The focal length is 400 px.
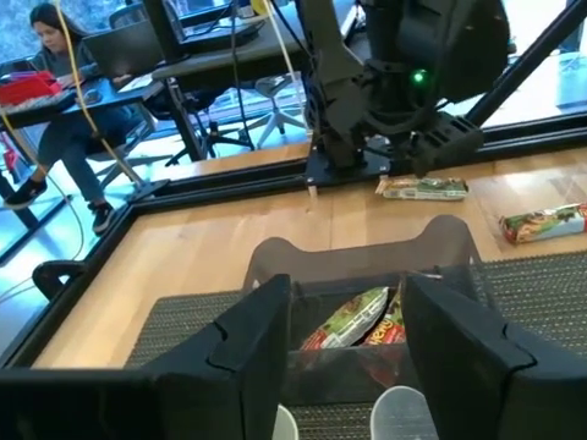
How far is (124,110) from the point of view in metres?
2.620

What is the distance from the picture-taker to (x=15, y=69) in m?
2.182

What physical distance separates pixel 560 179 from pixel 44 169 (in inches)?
103.77

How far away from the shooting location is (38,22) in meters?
2.282

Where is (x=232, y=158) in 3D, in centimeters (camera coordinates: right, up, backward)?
(-11.5, 11.8, -76.3)

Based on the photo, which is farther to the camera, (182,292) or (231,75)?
(231,75)

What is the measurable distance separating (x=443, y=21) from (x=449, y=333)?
0.930 ft

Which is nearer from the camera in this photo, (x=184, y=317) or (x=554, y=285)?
(x=554, y=285)

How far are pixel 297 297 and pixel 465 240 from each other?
0.582 ft

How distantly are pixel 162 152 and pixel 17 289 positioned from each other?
1.310 metres

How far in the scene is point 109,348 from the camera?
0.444 metres

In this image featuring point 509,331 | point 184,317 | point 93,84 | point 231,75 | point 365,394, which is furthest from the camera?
point 93,84

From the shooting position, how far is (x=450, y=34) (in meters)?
0.280

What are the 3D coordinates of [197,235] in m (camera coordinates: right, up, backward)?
(-0.142, -0.023, -0.593)

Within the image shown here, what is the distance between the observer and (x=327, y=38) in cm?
49.7

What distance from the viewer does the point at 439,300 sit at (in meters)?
0.079

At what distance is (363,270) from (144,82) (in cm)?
190.0

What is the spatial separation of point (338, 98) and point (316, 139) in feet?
0.459

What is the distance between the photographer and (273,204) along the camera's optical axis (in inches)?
24.16

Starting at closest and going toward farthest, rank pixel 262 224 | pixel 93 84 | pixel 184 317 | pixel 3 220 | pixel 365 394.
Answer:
pixel 365 394 < pixel 184 317 < pixel 262 224 < pixel 93 84 < pixel 3 220

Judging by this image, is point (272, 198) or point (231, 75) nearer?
point (272, 198)

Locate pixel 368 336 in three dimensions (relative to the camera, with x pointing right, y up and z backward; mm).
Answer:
(66, -102, -343)

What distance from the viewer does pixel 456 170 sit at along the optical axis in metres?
0.562
